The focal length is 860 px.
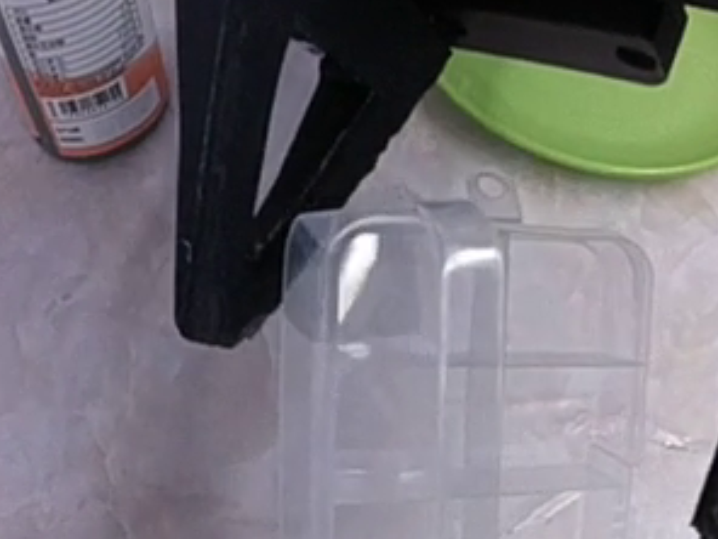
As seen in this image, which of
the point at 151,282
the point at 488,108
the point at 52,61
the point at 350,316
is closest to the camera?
the point at 350,316

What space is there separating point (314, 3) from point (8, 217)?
0.602 feet

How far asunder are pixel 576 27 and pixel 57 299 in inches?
7.40

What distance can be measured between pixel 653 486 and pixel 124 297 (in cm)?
17.2

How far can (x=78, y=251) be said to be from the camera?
0.273 meters

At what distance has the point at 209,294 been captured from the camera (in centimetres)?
13.3

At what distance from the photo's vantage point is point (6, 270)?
26.9 centimetres

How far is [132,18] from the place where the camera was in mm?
252

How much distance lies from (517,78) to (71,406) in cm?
19.0

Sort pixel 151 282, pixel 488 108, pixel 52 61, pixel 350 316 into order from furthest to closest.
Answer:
pixel 488 108 > pixel 151 282 > pixel 52 61 > pixel 350 316

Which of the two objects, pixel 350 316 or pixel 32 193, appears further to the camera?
pixel 32 193

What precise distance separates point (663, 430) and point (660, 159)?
0.323 feet

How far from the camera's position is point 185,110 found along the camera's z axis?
0.426 ft

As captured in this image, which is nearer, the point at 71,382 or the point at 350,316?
the point at 350,316

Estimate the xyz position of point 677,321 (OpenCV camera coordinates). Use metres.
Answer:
(0.103, 0.017, 0.264)

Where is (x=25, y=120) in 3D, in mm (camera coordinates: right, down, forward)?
(-116, -52, 280)

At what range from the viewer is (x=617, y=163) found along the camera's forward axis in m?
0.282

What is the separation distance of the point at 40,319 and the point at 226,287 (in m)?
0.149

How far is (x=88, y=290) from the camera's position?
26.6 centimetres

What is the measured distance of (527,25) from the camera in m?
0.150

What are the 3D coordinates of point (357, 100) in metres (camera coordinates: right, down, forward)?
(0.000, -0.032, 0.160)

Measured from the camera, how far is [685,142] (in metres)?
0.293
